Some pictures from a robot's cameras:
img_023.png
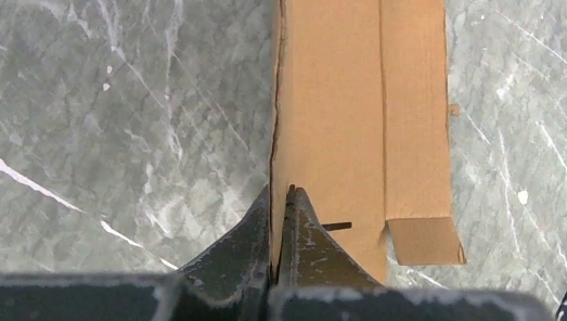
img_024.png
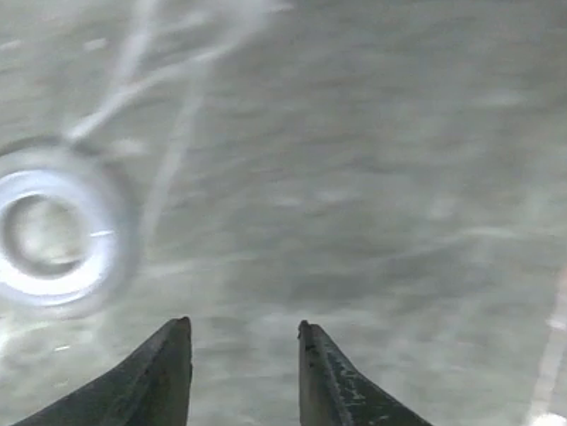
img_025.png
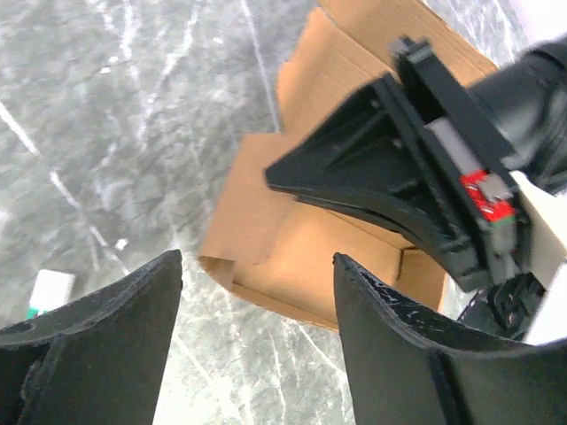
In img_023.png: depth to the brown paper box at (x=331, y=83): 30.3 centimeters
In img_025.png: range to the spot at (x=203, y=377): 26.8 centimeters
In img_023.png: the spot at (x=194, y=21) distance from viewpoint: 29.7 centimeters
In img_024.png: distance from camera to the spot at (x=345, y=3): 17.5 centimeters
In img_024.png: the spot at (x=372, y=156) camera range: 18.6 centimeters
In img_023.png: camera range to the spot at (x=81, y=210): 28.0 centimeters
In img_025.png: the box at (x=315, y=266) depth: 31.7 centimeters
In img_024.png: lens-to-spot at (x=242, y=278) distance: 19.0 centimeters
